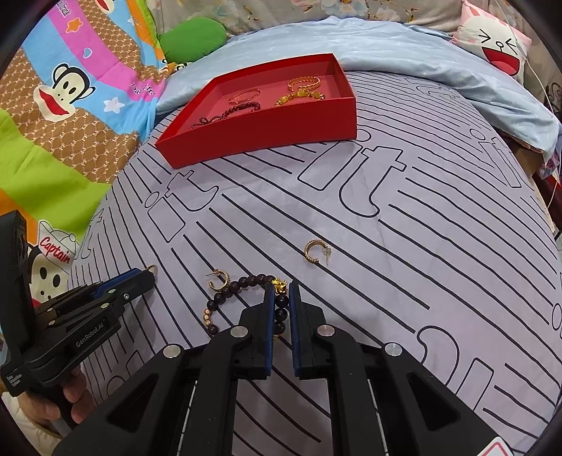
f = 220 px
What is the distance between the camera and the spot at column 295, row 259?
159 millimeters
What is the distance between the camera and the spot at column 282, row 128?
204 millimeters
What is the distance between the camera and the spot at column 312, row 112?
183 millimeters
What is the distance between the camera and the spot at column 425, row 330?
109 millimeters
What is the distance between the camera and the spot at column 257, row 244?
174 millimeters
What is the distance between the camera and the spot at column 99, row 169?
346 millimeters
